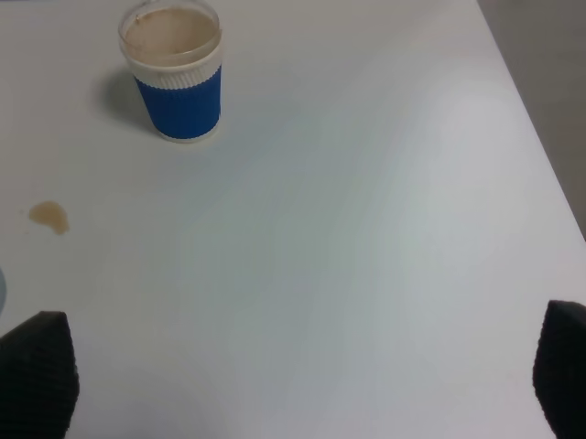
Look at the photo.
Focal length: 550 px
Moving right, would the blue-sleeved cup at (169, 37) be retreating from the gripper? no
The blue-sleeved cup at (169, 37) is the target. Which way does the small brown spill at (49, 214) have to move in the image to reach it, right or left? right
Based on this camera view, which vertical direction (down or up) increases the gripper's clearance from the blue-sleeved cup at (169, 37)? down
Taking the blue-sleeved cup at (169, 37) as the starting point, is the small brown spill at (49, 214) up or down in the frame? down
